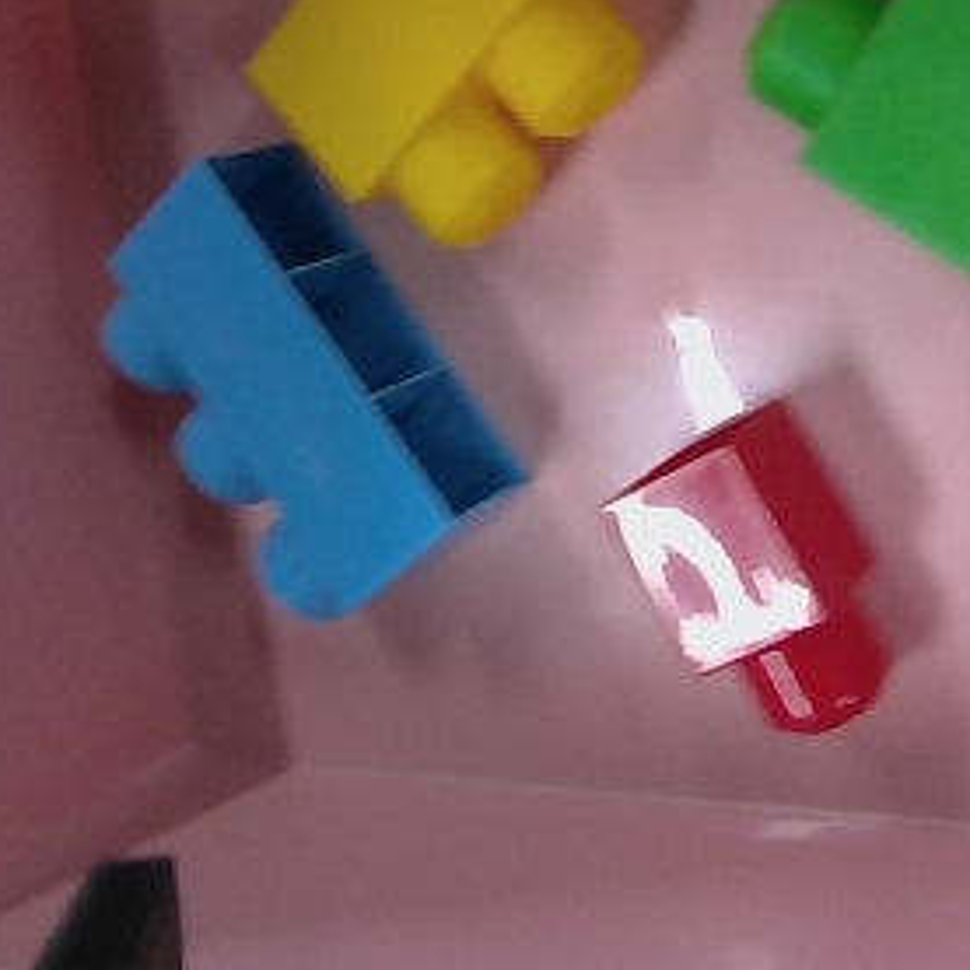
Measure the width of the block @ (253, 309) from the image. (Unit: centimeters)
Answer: 6.0 cm
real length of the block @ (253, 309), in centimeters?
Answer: 9.4 cm
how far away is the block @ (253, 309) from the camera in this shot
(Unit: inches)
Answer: 13.4 in
